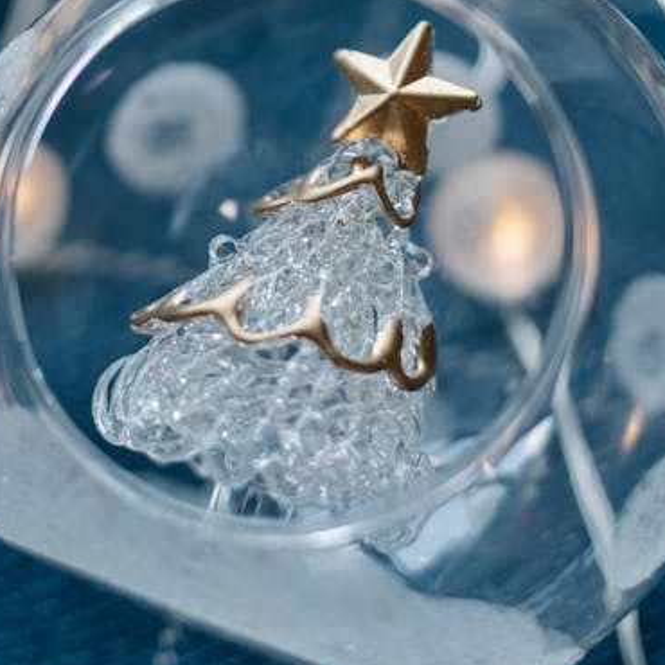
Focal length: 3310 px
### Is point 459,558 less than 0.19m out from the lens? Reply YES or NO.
NO

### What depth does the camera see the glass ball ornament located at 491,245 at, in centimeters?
34.3cm

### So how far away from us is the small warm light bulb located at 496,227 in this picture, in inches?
13.5in

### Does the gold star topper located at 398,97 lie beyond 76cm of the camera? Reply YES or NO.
NO

